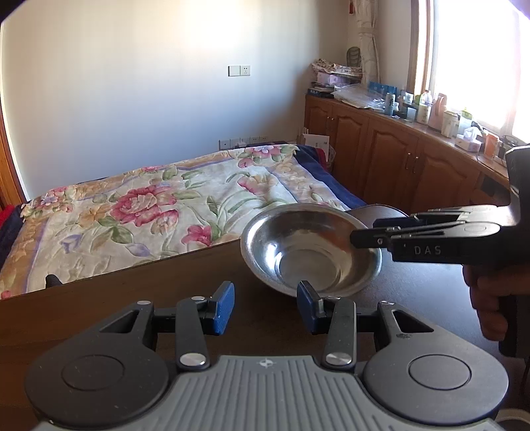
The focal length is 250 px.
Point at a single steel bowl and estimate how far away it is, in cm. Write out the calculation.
Pixel: (311, 252)
Opposite edges: (240, 249), (380, 249)
Apparent size = 380 - 240 = 140 px
True size: about 12.2 cm
Depth = focal length * true size / apparent size = 250 * 12.2 / 140 = 21.8 cm
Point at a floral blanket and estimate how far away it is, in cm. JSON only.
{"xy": [149, 212], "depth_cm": 78.5}
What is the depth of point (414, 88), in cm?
127.0
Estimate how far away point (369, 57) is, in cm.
141.4
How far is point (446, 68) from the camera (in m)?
1.06
